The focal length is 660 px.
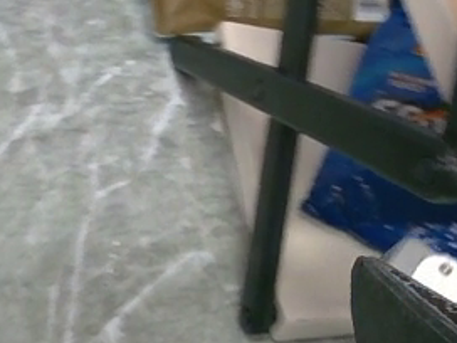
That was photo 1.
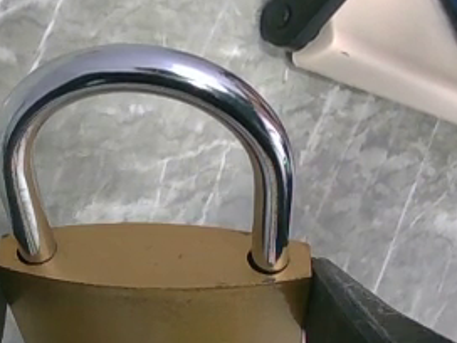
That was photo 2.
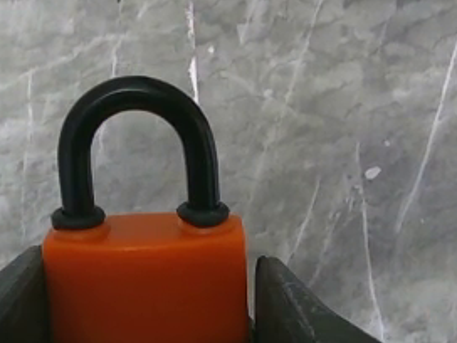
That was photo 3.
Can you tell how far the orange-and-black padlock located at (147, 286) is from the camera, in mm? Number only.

129

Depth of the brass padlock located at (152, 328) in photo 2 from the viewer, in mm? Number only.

129

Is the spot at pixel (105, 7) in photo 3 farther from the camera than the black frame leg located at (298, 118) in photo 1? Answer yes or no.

no

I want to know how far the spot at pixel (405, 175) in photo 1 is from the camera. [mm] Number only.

280

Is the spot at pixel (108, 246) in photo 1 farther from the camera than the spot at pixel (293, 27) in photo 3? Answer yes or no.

yes

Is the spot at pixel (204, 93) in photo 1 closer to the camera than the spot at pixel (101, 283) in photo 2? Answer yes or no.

no

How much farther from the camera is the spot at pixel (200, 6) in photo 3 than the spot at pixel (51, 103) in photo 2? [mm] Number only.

159

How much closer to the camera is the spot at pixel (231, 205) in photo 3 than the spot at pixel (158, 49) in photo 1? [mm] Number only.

250

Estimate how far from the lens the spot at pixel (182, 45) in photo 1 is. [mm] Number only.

497

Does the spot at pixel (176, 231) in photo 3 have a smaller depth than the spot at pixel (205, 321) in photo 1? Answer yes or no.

yes

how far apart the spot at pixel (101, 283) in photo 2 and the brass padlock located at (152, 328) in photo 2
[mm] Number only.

14

